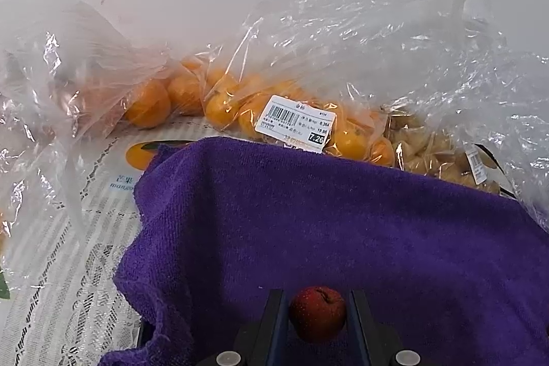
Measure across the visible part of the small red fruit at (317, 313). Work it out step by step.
Actual size ~ 2.2 cm
Endpoints: (317, 286), (317, 343)
Apparent size = 343 - 286 = 57 px
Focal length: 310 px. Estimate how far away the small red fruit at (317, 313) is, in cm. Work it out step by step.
Depth = focal length * actual size / apparent size = 310 * 2.2 / 57 = 12.0 cm
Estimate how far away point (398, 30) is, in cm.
25.5
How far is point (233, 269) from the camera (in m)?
0.153
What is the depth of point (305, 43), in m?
0.248
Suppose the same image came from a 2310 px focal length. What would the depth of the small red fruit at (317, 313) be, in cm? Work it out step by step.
Depth = focal length * actual size / apparent size = 2310 * 2.2 / 57 = 89.2 cm
